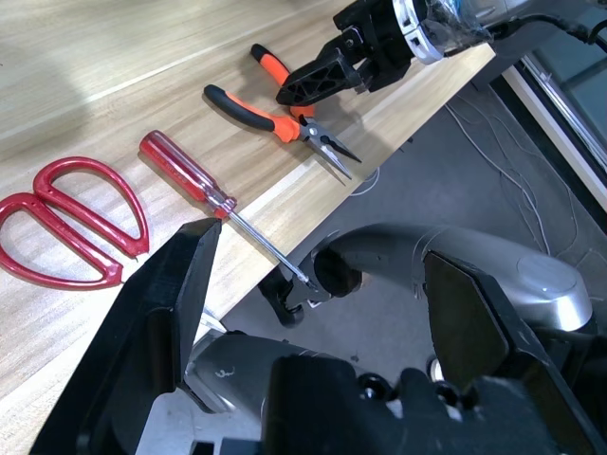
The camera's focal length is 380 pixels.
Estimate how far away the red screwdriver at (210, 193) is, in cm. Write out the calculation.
Real size ≈ 17.1 cm
Endpoints: (145, 136), (311, 282)
Size in the image = sqrt((311 - 145)^2 + (282 - 136)^2) = 221 px
Depth = focal length * real size / size in the image = 380 * 17.1 / 221 = 29.4 cm
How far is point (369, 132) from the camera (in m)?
0.408
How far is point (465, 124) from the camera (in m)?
1.605
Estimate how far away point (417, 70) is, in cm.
48.6
